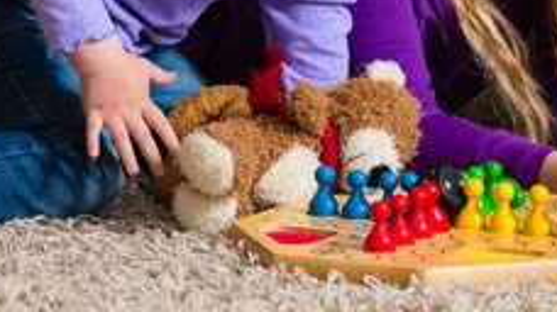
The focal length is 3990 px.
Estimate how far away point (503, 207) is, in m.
2.625
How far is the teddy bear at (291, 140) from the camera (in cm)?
268.7
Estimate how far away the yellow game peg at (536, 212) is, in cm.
262.2
